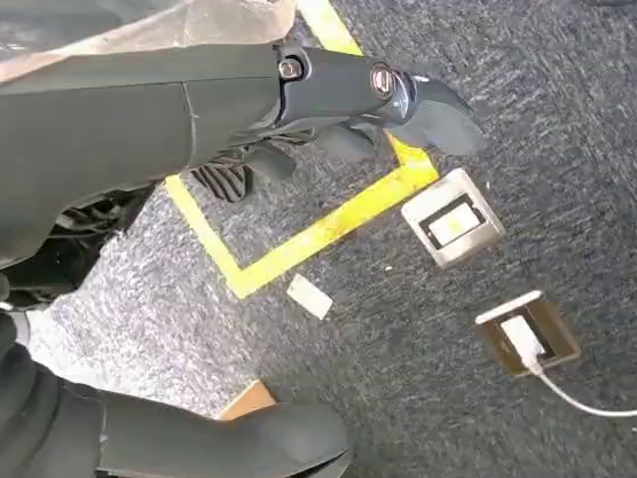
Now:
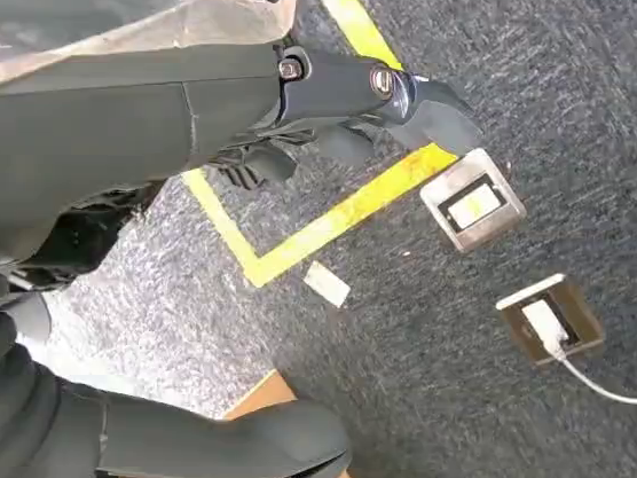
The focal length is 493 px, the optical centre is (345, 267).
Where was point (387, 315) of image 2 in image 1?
[369, 328]
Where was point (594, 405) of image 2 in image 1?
[569, 417]
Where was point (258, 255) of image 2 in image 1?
[241, 266]
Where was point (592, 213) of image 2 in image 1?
[568, 233]
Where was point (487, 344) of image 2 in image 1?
[467, 357]
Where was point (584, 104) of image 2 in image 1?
[560, 129]
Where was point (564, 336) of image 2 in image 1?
[540, 351]
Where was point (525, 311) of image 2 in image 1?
[503, 326]
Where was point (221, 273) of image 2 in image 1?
[204, 284]
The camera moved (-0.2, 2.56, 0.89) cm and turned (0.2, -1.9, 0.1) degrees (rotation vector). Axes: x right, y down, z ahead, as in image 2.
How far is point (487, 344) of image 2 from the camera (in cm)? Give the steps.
Match in image 1: (467, 357)
Lens distortion: small
With the camera's turn undone = (467, 357) rotated by (-0.2, 1.9, -0.1) degrees = (485, 359)
Parallax in y = 359 − 344 = 15 px
Pixels from centre = 359 − 267 = 92 px
Depth = (focal length × move down − pixels from centre × move ahead) ÷ parallax = (493 × 2.56 − 92 × 0.89) ÷ 15 = (1262.08 − 81.88) ÷ 15 = 1180.2 ÷ 15 = 78.7 cm
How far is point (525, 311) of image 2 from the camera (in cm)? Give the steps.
Match in image 1: (503, 326)
Lens distortion: small
With the camera's turn undone = (503, 326) rotated by (-0.2, 1.9, -0.1) degrees = (521, 328)
Parallax in y = 328 − 311 = 17 px
Pixels from centre = 328 − 267 = 61 px
Depth = (focal length × move down − pixels from centre × move ahead) ÷ parallax = (493 × 2.56 − 61 × 0.89) ÷ 17 = (1262.08 − 54.29) ÷ 17 = 1207.79 ÷ 17 = 71.0 cm
